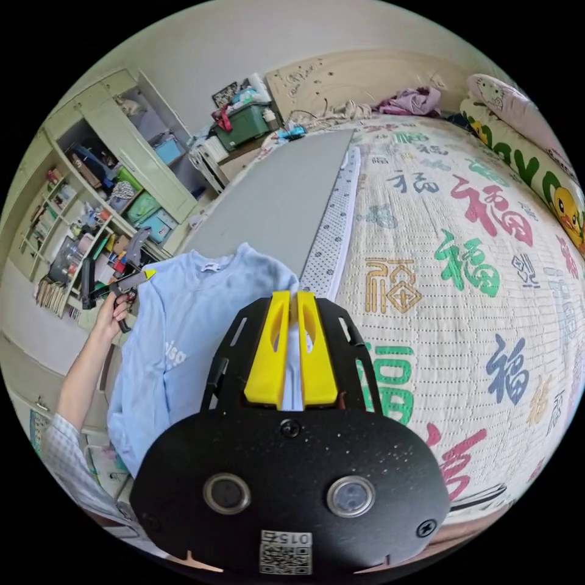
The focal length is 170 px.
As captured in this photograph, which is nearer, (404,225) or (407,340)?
(407,340)

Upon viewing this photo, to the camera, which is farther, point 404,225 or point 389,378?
point 404,225

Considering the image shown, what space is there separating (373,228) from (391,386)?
0.262 m

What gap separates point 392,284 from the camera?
222 mm

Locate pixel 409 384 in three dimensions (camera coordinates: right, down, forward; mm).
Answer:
(136, 98, 153)

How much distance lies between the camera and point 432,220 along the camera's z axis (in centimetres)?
24.0

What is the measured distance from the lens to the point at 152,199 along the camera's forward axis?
2095 millimetres

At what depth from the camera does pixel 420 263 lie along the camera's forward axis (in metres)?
0.217

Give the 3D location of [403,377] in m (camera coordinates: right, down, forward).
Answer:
(0.131, 0.092, 0.161)

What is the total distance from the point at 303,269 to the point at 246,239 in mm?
201

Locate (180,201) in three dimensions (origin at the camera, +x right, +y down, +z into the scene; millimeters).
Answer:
(-2086, -1825, 2552)

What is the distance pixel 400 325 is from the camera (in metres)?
0.192

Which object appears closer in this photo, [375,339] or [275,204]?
[375,339]

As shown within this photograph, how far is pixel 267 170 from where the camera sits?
0.682m

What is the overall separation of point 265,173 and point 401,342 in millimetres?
813

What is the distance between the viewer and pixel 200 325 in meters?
0.299

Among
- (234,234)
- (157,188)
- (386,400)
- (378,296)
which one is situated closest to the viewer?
(386,400)

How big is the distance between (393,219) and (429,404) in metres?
0.308

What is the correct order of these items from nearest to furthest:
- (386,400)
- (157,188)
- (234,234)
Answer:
(386,400) → (234,234) → (157,188)

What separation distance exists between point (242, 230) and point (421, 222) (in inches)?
16.62

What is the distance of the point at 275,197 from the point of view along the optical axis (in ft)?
1.532

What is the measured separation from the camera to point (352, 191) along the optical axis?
1.168 feet

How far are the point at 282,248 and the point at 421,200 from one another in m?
0.324
